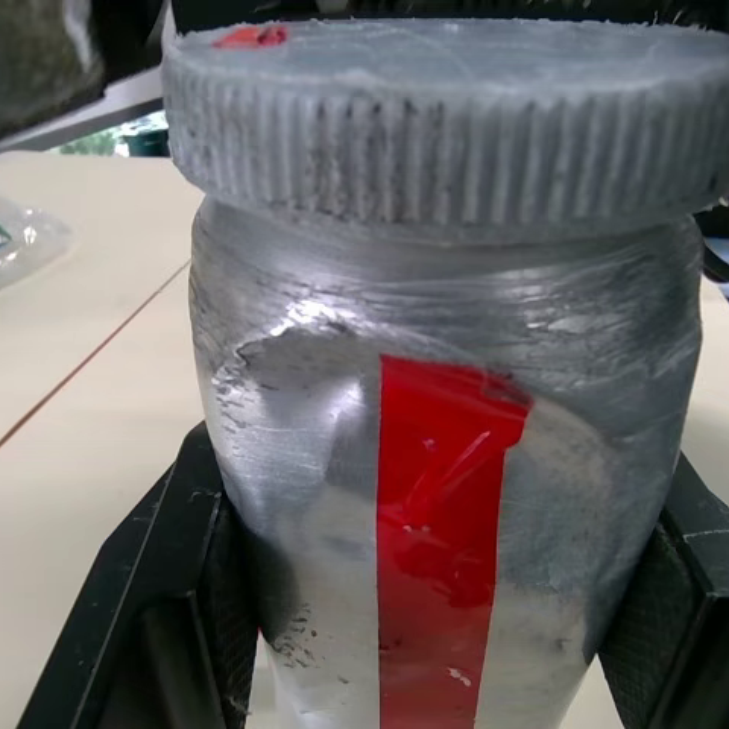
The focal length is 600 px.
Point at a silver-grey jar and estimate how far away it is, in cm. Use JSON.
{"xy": [445, 500], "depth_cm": 5.5}
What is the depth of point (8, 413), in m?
0.271
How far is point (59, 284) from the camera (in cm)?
37.9
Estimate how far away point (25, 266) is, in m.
0.380
